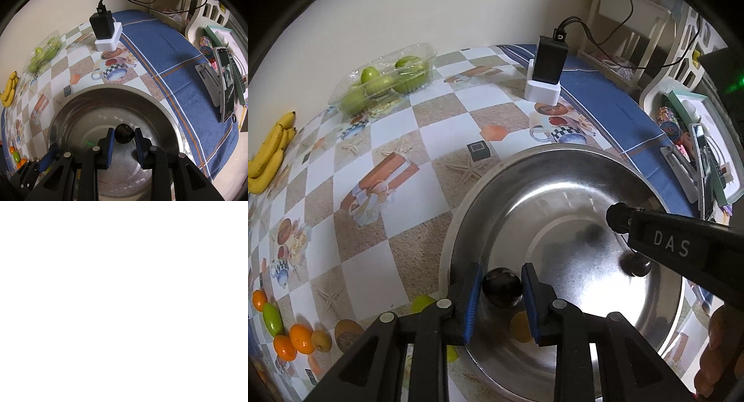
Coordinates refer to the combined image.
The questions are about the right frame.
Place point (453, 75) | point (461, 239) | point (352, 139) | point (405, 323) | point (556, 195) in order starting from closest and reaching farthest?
point (405, 323) → point (461, 239) → point (556, 195) → point (352, 139) → point (453, 75)

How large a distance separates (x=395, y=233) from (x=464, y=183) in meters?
0.081

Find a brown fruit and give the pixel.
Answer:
[322,341]

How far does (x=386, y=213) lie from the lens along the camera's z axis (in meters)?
0.164

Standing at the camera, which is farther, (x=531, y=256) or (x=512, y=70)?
(x=512, y=70)

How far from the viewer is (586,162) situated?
6.69 inches

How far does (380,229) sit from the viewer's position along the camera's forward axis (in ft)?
0.518

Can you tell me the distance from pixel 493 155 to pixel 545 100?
0.428 ft

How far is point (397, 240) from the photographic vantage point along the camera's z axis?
0.156 metres

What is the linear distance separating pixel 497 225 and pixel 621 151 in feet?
0.666

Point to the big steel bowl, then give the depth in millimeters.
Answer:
[483, 198], 144 millimeters

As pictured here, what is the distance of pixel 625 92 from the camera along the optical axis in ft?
0.968

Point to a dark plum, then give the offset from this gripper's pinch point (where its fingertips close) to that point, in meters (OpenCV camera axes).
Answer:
(502,286), offset (0.002, 0.006, -0.023)

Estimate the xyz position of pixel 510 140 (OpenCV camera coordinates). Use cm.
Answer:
(1.2, -8.7, 20.2)

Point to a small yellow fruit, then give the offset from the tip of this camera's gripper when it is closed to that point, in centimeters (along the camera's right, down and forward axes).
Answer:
(521, 323), offset (1.6, 4.2, -0.7)

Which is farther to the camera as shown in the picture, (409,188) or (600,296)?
(409,188)

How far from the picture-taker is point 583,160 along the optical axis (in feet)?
0.551

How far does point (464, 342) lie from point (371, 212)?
0.164 metres

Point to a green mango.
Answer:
[423, 302]

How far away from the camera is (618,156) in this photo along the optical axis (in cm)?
20.5

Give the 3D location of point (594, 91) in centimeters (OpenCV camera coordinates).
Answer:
(17.9, -24.0, 26.9)

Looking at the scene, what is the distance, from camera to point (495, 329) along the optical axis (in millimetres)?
131
